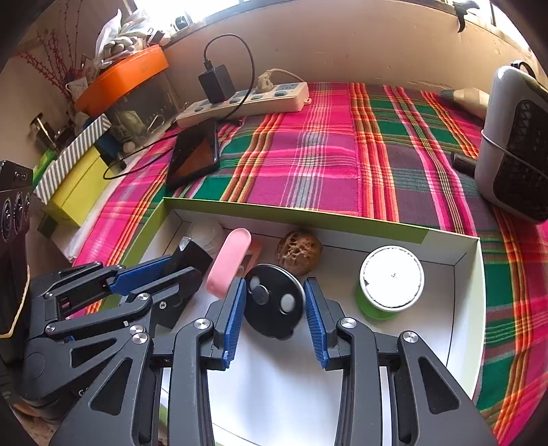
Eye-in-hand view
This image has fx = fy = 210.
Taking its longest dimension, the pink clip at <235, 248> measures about 0.047 m.
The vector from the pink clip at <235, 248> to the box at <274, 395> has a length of 0.095 m.
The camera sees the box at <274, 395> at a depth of 0.095 m.
